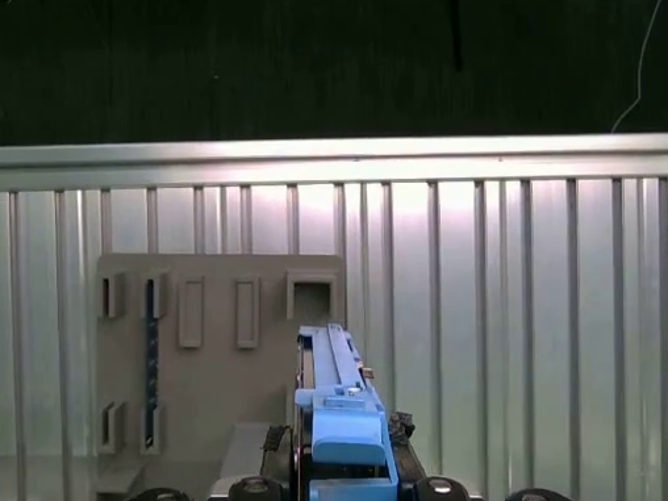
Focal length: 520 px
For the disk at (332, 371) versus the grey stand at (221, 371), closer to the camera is the disk.
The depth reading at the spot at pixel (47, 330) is 0.429 metres.
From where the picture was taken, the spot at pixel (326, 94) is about 1.243 metres away.
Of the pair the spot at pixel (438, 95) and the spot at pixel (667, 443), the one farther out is the spot at pixel (438, 95).
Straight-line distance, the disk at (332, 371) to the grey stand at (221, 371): 0.265 metres.
